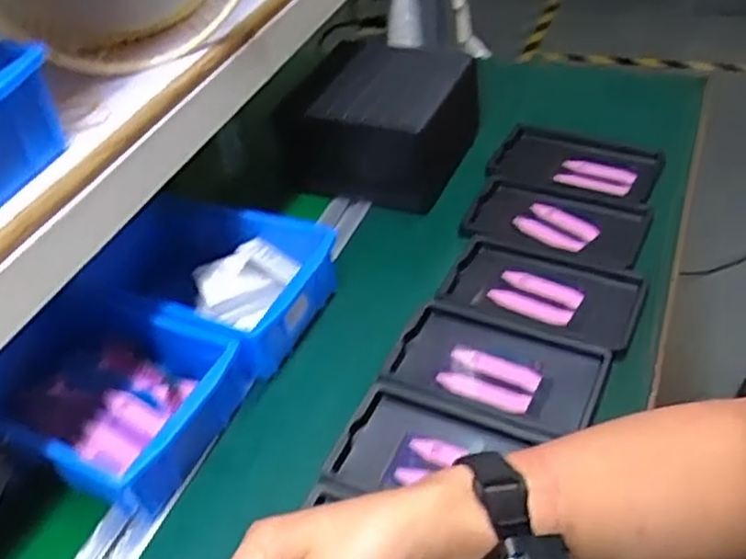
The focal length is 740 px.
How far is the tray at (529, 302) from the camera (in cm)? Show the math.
Opposite edges: (453, 268), (637, 319)
True size ≈ 16.7 cm
Apparent size = √((637 - 453)² + (319 - 268)²) = 191 px
Depth = focal length · true size / apparent size = 740 · 16.7 / 191 = 64.7 cm
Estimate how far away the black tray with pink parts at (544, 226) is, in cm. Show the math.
Opposite edges: (470, 210), (643, 244)
True size ≈ 16.6 cm
Apparent size = √((643 - 470)² + (244 - 210)²) = 176 px
Depth = focal length · true size / apparent size = 740 · 16.6 / 176 = 69.8 cm
